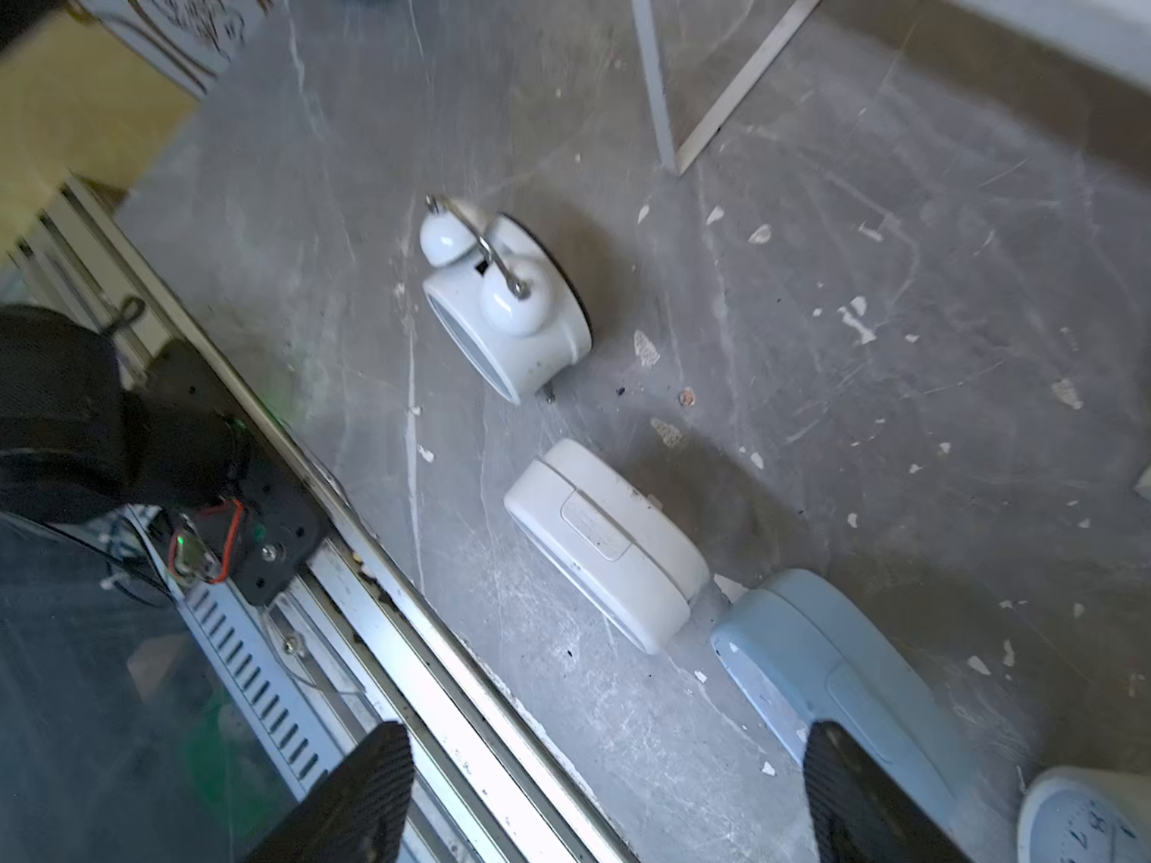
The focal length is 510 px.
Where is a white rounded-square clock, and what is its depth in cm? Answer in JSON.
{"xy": [604, 542], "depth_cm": 19.9}
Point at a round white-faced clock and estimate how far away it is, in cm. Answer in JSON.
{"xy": [1146, 834], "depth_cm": 18.1}
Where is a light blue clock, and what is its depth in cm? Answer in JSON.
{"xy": [839, 661], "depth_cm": 17.1}
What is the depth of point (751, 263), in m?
0.298
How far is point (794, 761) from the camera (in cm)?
25.1
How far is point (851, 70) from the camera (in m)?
0.303
